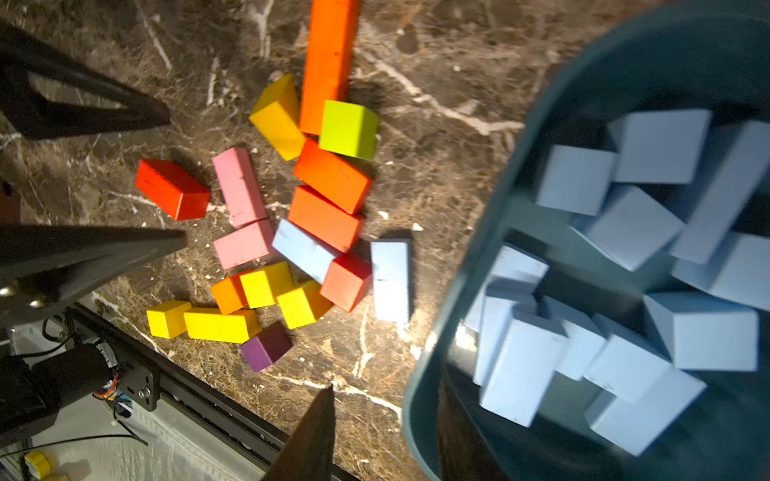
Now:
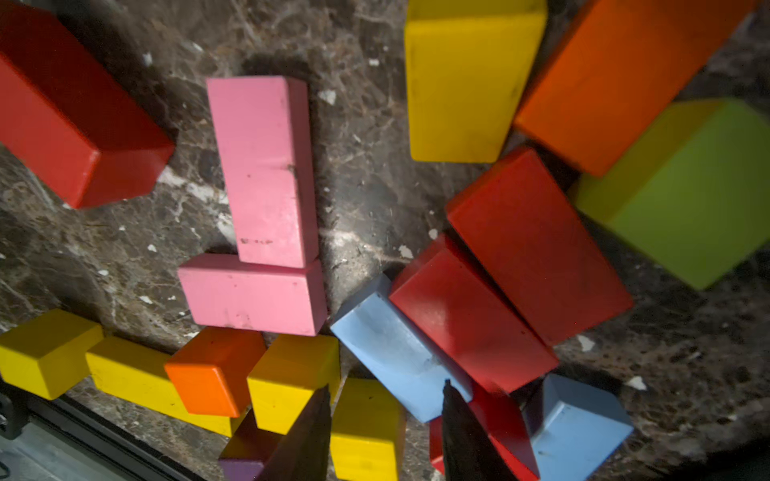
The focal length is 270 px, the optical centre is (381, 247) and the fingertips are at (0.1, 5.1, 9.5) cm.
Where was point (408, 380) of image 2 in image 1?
[310, 258]
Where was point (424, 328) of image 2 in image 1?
[306, 229]
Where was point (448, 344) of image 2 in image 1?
[317, 232]
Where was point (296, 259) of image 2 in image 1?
[252, 216]
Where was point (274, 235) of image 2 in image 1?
[243, 208]
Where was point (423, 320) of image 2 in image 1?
[304, 225]
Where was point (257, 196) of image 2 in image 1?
[234, 193]
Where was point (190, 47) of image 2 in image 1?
[211, 153]
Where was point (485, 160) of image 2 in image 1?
[301, 149]
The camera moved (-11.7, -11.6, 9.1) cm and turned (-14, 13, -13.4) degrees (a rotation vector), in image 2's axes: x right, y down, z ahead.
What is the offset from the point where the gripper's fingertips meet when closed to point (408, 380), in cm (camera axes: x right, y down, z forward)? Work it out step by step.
In image 1: (310, 258)
Lens distortion: small
Without the rotation = (310, 258) rotated by (14, -13, 13.4) degrees = (244, 163)
Disparity in y = 163 − 380 = -217 px
Pixels from centre = 163 − 247 = -84 px
Depth = (focal length × move down − pixels from centre × move ahead) ÷ disparity = (270 × (-11.6) − (-84) × 9.1) ÷ (-217) = (-3132 − (-764.4)) ÷ (-217) = -2367.6 ÷ (-217) = 10.9 cm
Right of the camera ≈ 1.1 cm
Down from the camera ≈ 5.0 cm
Offset = (right, down, depth) − fingertips = (1.1, 5.0, 10.9) − (0.1, 5.1, 9.5) = (1.0, -0.1, 1.4) cm
Between the fingers? maybe
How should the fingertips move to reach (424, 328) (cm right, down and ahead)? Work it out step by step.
In image 1: (306, 229)
Lens distortion: small
Without the rotation = (306, 229) rotated by (14, -13, 13.4) degrees = (244, 127)
Disparity in y = 127 − 328 = -201 px
Pixels from centre = 127 − 247 = -120 px
Depth = (focal length × move down − pixels from centre × move ahead) ÷ disparity = (270 × (-11.6) − (-120) × 9.1) ÷ (-201) = (-3132 − (-1092)) ÷ (-201) = -2040 ÷ (-201) = 10.1 cm
Right of the camera = (x − centre x) × depth ÷ focal length = (424 − 381) × 10.1 ÷ 270 = 1.6 cm
Down from the camera = (y − centre y) × depth ÷ focal length = (328 − 247) × 10.1 ÷ 270 = 3.0 cm
Offset = (right, down, depth) − fingertips = (1.6, 3.0, 10.1) − (0.1, 5.1, 9.5) = (1.5, -2.1, 0.6) cm
Between the fingers? no
